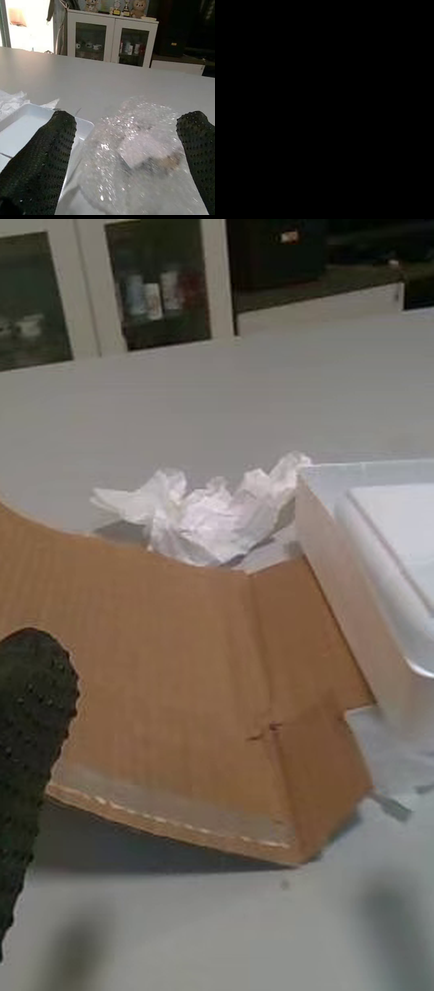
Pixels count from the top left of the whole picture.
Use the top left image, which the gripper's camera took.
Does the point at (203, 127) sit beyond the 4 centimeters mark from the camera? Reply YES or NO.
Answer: YES.
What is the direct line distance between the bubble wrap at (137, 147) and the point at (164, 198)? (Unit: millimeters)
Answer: 64 millimeters.
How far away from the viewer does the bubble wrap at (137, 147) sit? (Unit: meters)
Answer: 0.223 meters.
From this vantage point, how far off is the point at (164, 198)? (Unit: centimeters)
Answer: 17.7 centimeters.
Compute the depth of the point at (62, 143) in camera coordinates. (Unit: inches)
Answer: 3.1 inches.
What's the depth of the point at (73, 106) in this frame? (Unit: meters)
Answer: 0.326 meters.
